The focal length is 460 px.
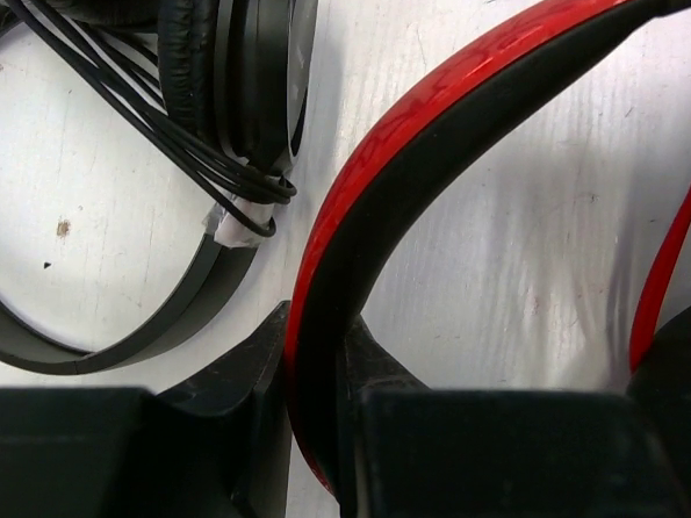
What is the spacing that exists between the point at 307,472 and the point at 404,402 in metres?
0.15

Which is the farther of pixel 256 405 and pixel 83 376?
pixel 83 376

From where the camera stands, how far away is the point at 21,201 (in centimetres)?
17.8

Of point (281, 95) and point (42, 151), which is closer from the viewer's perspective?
point (281, 95)

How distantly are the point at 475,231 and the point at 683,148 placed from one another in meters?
0.07

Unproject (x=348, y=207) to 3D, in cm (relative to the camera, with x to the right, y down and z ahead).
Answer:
(0.1, -1.0, 8.7)

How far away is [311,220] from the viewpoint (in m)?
0.16

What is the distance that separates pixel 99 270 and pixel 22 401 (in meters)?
0.16

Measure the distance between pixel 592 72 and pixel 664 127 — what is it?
30 mm

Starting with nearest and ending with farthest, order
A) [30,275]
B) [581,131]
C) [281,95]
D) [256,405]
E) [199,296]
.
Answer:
[256,405], [281,95], [199,296], [581,131], [30,275]

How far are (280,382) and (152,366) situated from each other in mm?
94

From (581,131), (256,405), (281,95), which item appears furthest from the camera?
(581,131)

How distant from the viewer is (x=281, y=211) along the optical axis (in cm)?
16.6

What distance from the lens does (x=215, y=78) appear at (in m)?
0.11

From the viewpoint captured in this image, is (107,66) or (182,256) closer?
(107,66)

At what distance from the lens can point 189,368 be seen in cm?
16.9

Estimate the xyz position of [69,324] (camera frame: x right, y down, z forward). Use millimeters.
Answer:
(-108, 26, 174)

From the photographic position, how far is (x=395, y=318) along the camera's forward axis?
161 mm

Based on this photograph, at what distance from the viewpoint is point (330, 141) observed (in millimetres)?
165

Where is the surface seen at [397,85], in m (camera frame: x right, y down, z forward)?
(0.018, -0.061, 0.162)

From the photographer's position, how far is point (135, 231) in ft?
0.56

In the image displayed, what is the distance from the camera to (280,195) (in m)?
0.14

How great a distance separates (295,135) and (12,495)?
0.446 feet
